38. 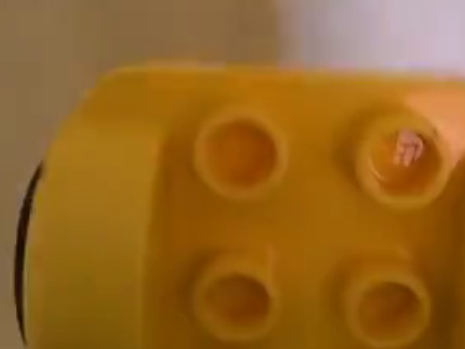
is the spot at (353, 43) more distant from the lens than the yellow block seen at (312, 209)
yes
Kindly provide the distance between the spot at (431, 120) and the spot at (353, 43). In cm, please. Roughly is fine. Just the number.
9
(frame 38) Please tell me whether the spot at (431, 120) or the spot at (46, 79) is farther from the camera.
spot at (46, 79)
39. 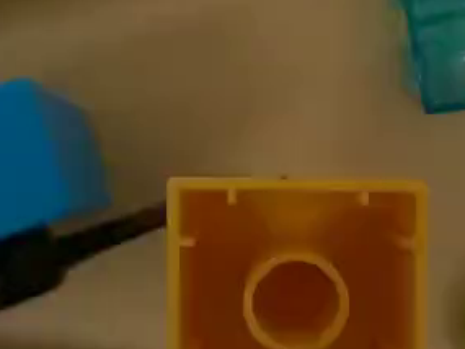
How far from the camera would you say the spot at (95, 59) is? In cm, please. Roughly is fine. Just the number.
12
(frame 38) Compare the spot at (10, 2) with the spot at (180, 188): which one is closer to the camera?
spot at (180, 188)
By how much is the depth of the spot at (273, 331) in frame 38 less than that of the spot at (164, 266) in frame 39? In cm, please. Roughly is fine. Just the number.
6
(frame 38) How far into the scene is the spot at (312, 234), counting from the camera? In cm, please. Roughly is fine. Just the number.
6
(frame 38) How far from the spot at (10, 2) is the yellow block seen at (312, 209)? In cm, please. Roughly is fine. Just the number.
11
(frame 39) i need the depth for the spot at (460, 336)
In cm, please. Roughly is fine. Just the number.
13
